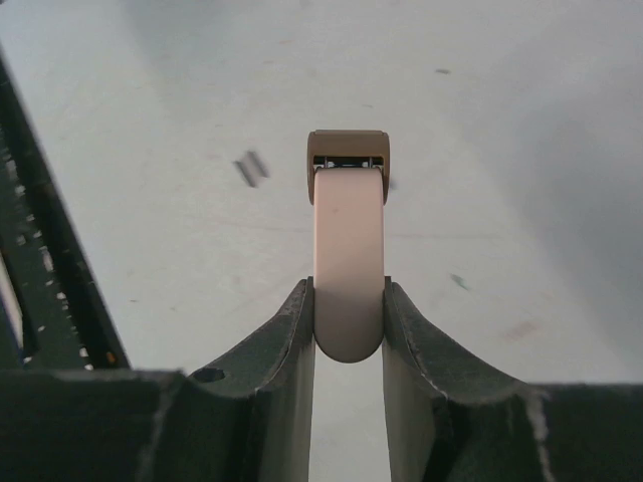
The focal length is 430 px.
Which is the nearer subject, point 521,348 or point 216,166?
point 521,348

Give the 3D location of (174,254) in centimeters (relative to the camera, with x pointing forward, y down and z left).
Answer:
(34.9, 1.1, 11.4)

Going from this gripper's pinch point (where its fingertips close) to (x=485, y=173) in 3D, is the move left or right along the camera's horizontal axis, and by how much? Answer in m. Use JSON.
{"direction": "right", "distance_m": 0.095}

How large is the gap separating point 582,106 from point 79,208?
39.5cm

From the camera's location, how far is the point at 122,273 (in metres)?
0.365

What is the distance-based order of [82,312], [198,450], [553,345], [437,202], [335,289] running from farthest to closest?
1. [82,312]
2. [437,202]
3. [553,345]
4. [335,289]
5. [198,450]

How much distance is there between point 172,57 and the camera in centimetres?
37.0

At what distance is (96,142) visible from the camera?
0.390 meters

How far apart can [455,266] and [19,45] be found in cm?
45.9

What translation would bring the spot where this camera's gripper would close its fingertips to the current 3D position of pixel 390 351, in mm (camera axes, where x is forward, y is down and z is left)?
(-38, 12, -8)

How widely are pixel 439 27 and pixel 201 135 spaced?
19.6cm

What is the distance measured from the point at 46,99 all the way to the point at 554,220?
44.3 centimetres

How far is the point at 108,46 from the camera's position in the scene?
397 millimetres

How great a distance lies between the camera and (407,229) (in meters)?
0.285

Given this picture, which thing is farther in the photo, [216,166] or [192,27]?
[192,27]

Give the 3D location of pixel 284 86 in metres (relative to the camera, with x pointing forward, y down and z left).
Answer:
(0.329, -0.116, 0.027)

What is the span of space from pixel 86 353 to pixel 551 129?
1.269 ft

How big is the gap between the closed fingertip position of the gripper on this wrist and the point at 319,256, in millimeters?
23

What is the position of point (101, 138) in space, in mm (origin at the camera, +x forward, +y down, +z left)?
(388, -89, 189)

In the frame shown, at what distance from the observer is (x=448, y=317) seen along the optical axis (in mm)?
270

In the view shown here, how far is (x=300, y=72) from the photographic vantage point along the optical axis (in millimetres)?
326

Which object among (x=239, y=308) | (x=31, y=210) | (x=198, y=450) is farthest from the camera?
(x=31, y=210)

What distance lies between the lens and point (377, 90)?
0.994 feet

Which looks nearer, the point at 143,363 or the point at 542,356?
the point at 542,356

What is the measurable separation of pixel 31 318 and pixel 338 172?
368 millimetres

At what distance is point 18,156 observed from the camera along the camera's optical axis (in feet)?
1.403

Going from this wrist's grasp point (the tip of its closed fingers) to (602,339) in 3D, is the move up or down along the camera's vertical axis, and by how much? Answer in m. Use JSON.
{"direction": "down", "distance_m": 0.041}
